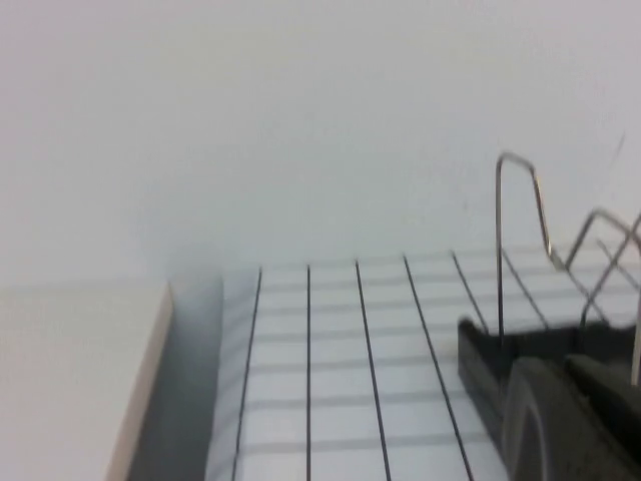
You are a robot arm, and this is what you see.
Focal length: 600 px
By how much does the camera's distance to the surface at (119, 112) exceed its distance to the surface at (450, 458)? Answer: 0.161m.
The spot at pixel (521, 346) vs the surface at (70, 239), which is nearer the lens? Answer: The spot at pixel (521, 346).
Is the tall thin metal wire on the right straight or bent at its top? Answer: Bent at its top
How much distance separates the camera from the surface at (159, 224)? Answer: 0.594m.
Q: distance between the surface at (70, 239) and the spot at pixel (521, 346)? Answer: 0.427m.
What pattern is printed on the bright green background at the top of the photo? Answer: None; the background is plain pale grey, not green
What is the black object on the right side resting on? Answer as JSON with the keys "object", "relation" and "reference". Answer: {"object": "black object", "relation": "on", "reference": "white surface with dark grid lines"}
